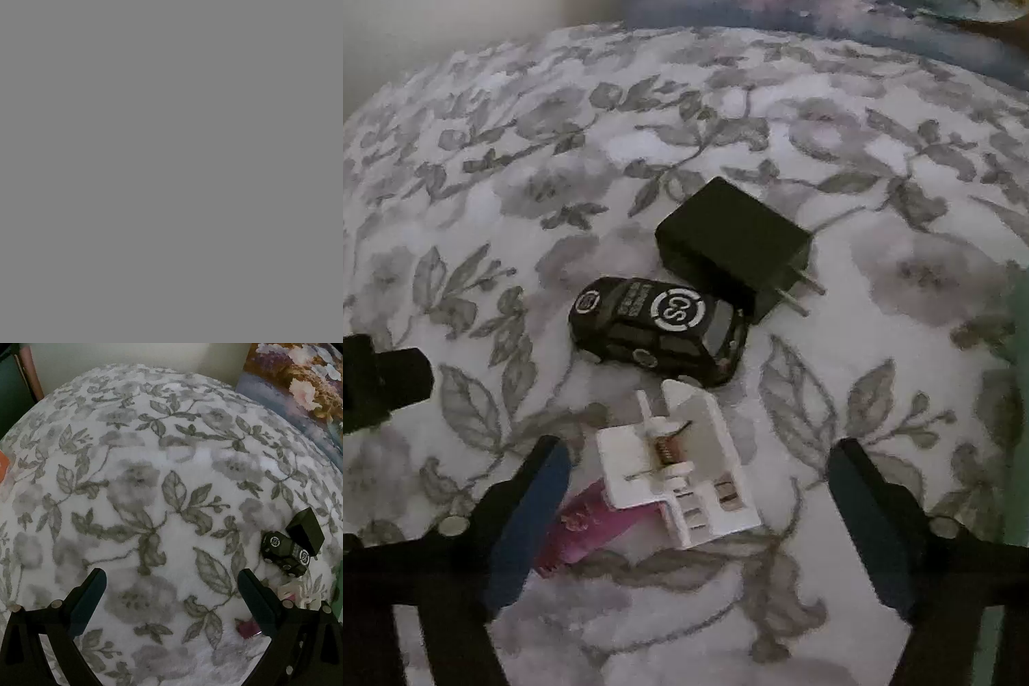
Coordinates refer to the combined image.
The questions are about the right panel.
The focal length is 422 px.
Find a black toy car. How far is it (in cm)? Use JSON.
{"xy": [660, 333], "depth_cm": 14.4}
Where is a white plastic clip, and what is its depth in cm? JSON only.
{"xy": [681, 465], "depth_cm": 10.5}
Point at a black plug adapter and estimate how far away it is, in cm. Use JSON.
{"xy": [733, 249], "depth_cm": 15.7}
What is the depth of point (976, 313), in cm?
15.6
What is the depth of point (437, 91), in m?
0.38
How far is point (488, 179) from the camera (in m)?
0.23
